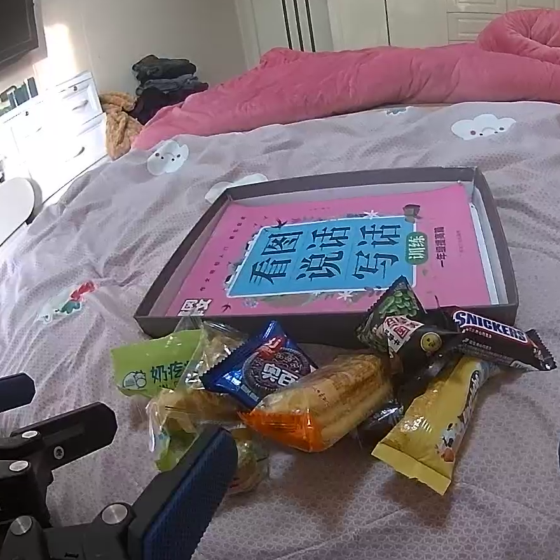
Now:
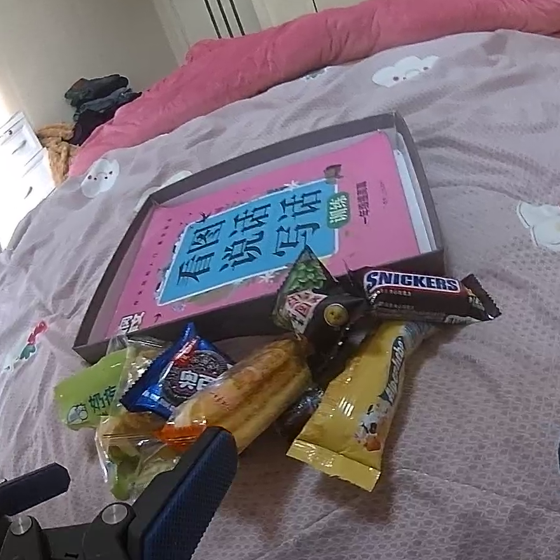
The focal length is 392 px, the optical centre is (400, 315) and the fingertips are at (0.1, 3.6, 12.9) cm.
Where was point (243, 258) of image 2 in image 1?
[322, 272]
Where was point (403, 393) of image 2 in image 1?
[470, 419]
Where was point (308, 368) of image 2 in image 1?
[390, 384]
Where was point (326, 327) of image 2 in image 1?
[418, 351]
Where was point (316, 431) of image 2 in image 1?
[400, 439]
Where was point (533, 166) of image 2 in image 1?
out of view
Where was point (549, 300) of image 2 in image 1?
out of view
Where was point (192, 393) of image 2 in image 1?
[275, 385]
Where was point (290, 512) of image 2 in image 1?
[354, 508]
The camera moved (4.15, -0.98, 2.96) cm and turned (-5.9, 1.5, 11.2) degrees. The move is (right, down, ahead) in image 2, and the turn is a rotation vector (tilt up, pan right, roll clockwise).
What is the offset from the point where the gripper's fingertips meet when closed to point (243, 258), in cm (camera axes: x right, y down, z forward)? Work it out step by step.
Same point in image 1: (322, 272)
Lens distortion: too large to triangulate
Estimated depth ≈ 29.8 cm
Right of the camera ≈ -12.8 cm
Down from the camera ≈ -4.7 cm
From the fingertips = (right, down, depth) − fingertips = (-12.8, -4.7, 29.8) − (0.1, 3.6, 12.9) = (-12.9, -8.3, 16.9) cm
If I closed now, would that point be between the fingertips? no
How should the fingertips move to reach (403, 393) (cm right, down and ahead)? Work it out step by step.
Same point in image 1: (470, 419)
Lens distortion: small
Corrected for the turn = (470, 419) rotated by (5.9, -1.5, -11.2) degrees = (473, 363)
Shift in x = 473 − 403 = 70 px
Pixels from centre = 473 − 400 = 73 px
Depth = (focal length × move right − pixels from centre × move ahead) / shift = (392 × 4.15 − 73 × 2.96) / 70 = (1626.8 − 216.08) / 70 = 1410.72 / 70 = 20.2 cm
Right of the camera = (x − centre x) × depth / focal length = (403 − 400) × 20.2 / 392 = 0.2 cm
Down from the camera = (y − centre y) × depth / focal length = (393 − 315) × 20.2 / 392 = 4.0 cm
From the fingertips = (right, down, depth) − fingertips = (0.2, 4.0, 20.2) − (0.1, 3.6, 12.9) = (0.1, 0.4, 7.3) cm
If I closed now, would that point be between the fingertips? no
